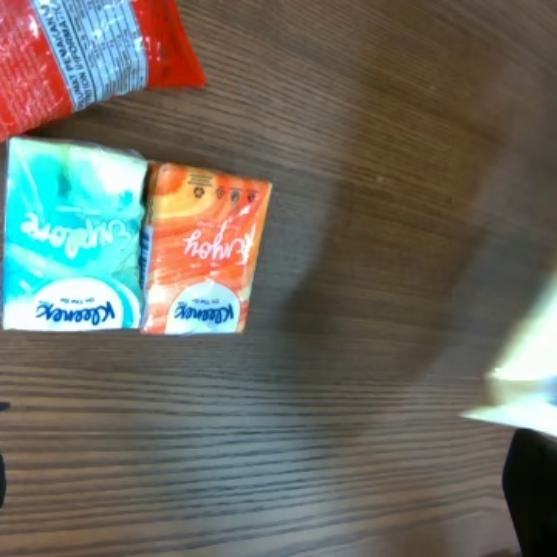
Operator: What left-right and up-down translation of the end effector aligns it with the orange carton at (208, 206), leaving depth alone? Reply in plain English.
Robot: Centering the claw on the orange carton means moving it 1.9 cm left and 0.6 cm up.
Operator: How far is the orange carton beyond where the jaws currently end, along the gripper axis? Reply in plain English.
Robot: Moving straight along its axis, the tool tip reaches the level of the orange carton after 13.5 cm.
